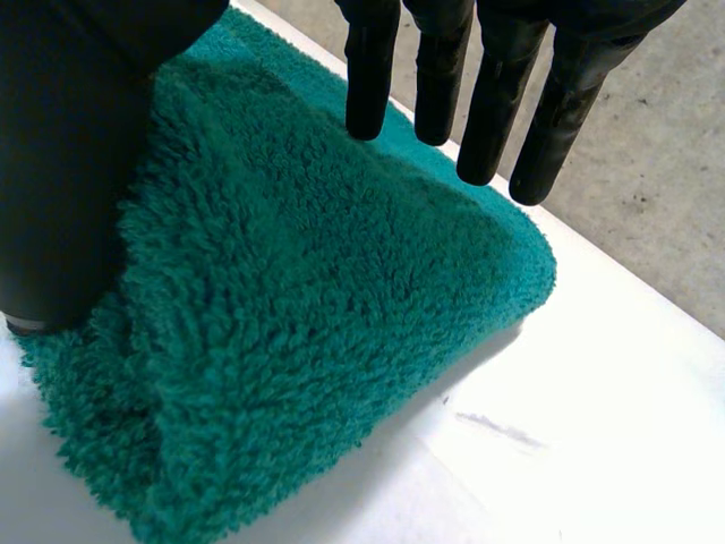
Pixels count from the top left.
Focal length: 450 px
Say the depth of the spot at pixel (644, 317). Report lengths in cm. No need to be exact. Leave out the unit.
39
Estimate, in the real 3D scene, the distance from the spot at pixel (701, 348) to the spot at pixel (637, 170). Report lengths in cm. No need to be exact. Leave out the unit.
24
I need to know which of the spot at pixel (693, 402) and the spot at pixel (654, 138) is farther from the camera.
spot at pixel (654, 138)
What's the distance from my viewpoint to the spot at pixel (611, 227) (cm)? No need to be exact. Leave out the unit.
57
Distance of the spot at pixel (617, 73) from the lens (cm)? No need to be exact. Leave out the unit.
54
So how far away from us is the spot at pixel (637, 170) in this picture (cm)? No need to be exact. Leave out the unit.
55
What distance separates the spot at pixel (701, 348) from the camera (cm)? No need to be exact. Leave out the unit.
41
